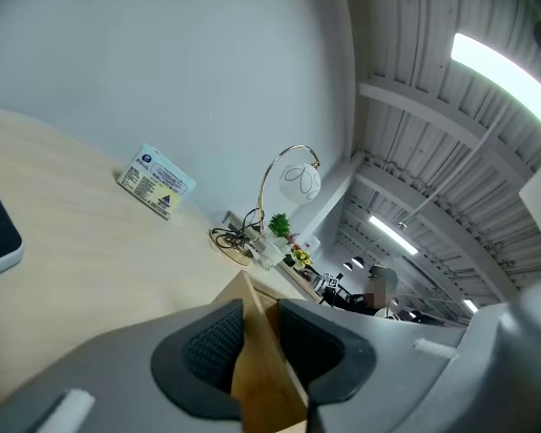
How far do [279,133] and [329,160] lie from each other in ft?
4.51

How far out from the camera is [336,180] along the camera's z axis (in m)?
2.75

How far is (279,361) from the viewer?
3.23 inches

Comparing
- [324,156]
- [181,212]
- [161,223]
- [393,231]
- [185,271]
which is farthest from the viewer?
[393,231]

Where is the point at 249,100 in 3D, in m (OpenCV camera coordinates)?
(-0.128, -0.780, 0.935)

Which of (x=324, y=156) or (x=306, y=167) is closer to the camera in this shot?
(x=306, y=167)

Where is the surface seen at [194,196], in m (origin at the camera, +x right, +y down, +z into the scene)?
(-0.553, -0.155, 1.091)

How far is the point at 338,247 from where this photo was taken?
16.624ft

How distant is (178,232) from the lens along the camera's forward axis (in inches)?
10.98

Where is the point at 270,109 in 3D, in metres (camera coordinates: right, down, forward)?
(0.011, -0.814, 1.097)

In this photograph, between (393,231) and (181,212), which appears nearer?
(181,212)

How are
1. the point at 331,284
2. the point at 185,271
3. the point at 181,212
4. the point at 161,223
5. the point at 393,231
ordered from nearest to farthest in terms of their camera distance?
the point at 185,271, the point at 161,223, the point at 181,212, the point at 331,284, the point at 393,231

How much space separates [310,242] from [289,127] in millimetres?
2518

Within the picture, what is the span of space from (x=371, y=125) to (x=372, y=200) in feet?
7.05

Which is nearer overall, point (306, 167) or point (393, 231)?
point (306, 167)

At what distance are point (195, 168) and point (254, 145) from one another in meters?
0.50

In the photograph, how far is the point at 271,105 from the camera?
1.08 m

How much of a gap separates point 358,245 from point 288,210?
12.207 ft

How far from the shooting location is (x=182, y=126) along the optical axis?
0.75 meters

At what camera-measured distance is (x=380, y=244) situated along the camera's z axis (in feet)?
14.32

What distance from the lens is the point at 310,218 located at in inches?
104.16

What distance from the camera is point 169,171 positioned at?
262 mm

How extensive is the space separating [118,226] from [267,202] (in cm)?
171.2
